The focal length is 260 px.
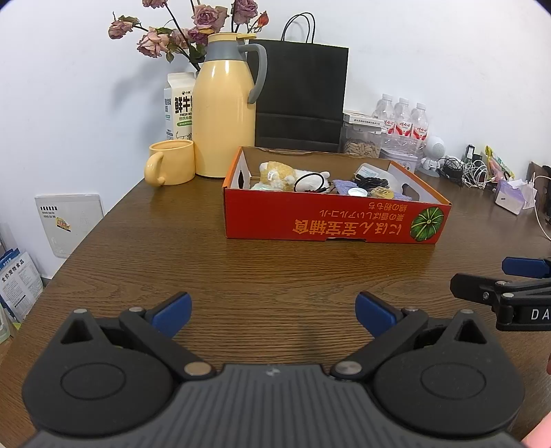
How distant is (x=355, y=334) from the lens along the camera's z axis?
213 millimetres

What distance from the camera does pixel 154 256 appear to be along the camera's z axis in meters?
0.29

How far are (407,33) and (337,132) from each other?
17.84 inches

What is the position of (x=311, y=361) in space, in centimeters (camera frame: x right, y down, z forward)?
(3.0, 10.6, 18.8)

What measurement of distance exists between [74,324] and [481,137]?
3.810 feet

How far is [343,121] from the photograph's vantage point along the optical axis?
1.984 ft

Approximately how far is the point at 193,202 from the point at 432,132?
799 millimetres

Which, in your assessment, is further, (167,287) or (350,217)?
(350,217)

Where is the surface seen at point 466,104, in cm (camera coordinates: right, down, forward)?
(69.9, -45.4, 65.4)

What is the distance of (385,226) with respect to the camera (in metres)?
0.33

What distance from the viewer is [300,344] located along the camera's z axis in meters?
0.20

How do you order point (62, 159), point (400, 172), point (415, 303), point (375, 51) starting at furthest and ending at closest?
point (62, 159) → point (375, 51) → point (400, 172) → point (415, 303)

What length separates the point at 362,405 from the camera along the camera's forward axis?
0.147ft

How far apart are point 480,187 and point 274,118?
758mm

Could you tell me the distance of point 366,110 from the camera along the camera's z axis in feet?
2.29

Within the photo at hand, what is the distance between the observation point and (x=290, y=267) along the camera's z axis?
293 mm

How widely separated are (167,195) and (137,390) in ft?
1.45

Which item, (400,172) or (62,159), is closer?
(400,172)

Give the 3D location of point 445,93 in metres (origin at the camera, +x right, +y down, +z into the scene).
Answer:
(0.585, -0.468, 0.644)

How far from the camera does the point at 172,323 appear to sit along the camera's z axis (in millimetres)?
110

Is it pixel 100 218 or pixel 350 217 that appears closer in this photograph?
pixel 350 217

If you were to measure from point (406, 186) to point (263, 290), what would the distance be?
35.4 cm

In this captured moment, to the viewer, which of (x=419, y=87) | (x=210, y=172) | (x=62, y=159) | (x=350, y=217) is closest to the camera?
(x=350, y=217)
